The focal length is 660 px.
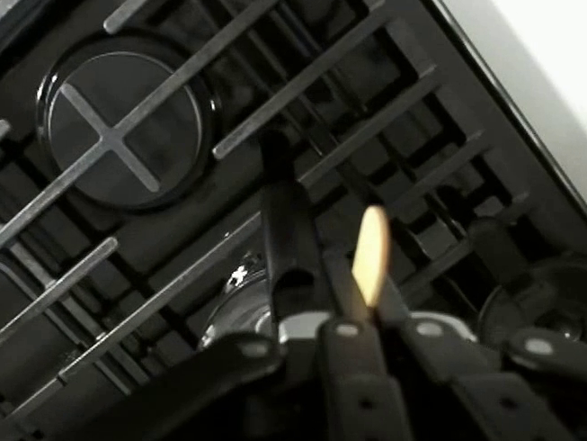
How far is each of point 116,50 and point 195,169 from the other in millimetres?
97

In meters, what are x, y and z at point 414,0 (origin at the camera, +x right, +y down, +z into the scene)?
(0.072, -0.132, 0.405)

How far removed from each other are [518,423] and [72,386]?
1.439 feet

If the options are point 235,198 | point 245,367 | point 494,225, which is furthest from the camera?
point 235,198

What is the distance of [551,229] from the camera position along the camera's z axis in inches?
17.57

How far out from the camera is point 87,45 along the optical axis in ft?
1.469

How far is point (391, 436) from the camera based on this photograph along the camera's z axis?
0.302ft

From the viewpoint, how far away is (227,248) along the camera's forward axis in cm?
43.2

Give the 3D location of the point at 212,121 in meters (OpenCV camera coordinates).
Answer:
(-0.058, -0.070, 0.463)

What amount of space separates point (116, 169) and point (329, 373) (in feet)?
1.211

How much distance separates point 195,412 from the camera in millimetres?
101

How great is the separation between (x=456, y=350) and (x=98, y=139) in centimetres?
36.2

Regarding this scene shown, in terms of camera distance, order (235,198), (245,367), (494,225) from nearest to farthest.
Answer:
(245,367)
(494,225)
(235,198)

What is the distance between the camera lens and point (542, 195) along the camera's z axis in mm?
439

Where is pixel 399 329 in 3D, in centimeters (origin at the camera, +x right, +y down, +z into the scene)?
(2.1, 2.2, 13.4)

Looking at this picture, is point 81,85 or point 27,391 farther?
point 27,391

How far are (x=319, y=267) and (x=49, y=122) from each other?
33.3cm

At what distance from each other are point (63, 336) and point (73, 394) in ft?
0.146

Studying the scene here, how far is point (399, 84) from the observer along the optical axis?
44.2cm

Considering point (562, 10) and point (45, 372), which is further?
point (45, 372)

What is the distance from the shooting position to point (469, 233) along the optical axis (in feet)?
1.440

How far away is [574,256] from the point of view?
0.445m

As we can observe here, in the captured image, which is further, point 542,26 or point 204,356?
point 542,26
